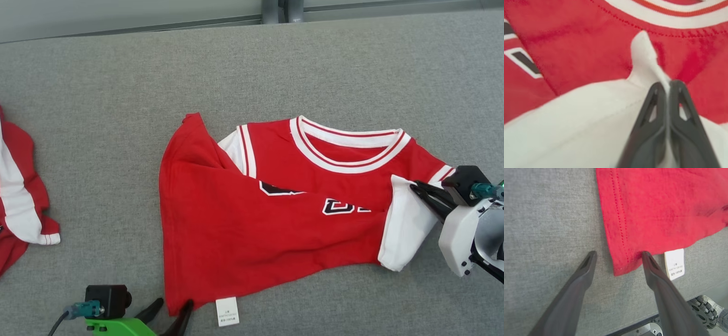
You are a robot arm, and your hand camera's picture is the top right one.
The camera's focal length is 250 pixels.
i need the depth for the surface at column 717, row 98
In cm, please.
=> 12.1 centimeters
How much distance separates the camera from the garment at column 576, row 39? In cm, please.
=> 14.2 centimeters
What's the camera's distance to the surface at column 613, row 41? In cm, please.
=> 14.3 centimeters
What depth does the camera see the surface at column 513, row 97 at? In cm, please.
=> 12.3 centimeters
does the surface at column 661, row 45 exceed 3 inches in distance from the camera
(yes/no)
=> yes
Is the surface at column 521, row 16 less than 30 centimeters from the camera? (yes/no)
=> yes
